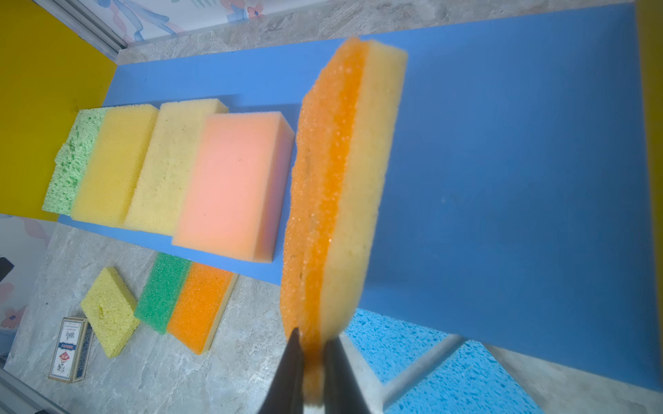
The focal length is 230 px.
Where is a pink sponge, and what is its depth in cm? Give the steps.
Position in the image: (233, 201)
Edge pixels: (221, 255), (247, 113)
Apparent span = sqrt((247 - 221)**2 + (255 - 113)**2) = 144 px
Actual span ~ 9.8 cm
Distance from the camera = focal length * actual span / apparent span = 230 * 9.8 / 144 = 15.7 cm
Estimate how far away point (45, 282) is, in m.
0.48
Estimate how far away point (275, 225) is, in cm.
17.2
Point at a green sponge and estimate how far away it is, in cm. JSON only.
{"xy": [160, 295], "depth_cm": 35.3}
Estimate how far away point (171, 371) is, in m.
0.34
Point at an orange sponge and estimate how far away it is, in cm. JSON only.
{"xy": [210, 282], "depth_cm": 33.1}
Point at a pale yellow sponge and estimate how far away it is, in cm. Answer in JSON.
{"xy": [109, 302], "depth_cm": 38.7}
